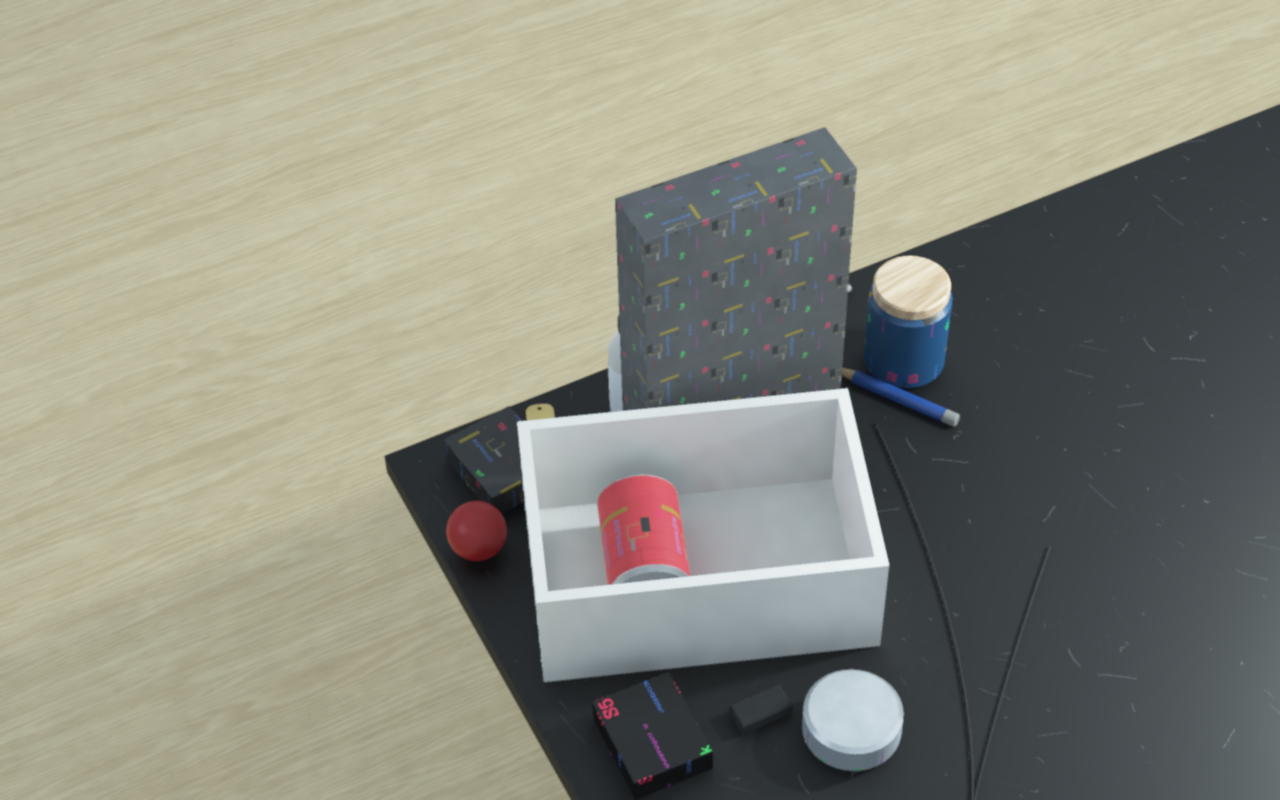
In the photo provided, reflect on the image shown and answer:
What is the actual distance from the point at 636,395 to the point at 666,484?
0.087 meters

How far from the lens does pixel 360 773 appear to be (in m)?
2.786

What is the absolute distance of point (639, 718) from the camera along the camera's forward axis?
192.0cm

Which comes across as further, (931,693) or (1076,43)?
(1076,43)

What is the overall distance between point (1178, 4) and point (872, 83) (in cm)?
54.8

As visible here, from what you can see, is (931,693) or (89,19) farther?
(89,19)

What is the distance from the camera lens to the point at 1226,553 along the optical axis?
2.057 meters

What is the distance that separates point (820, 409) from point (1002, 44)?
176.9 centimetres

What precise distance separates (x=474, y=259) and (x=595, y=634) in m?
1.497

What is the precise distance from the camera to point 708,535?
6.817 ft

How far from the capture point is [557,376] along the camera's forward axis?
320.4 cm

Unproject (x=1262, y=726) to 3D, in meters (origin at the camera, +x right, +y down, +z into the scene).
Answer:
(0.536, 0.281, 1.937)

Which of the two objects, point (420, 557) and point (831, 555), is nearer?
point (831, 555)

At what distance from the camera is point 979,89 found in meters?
3.583

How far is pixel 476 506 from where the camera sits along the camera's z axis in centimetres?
204.1

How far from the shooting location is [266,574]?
298.7cm

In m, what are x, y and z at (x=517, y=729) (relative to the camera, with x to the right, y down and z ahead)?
(-0.154, 0.413, 2.823)

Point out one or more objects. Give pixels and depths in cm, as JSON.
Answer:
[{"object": "jar", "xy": [908, 322], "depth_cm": 212.0}]
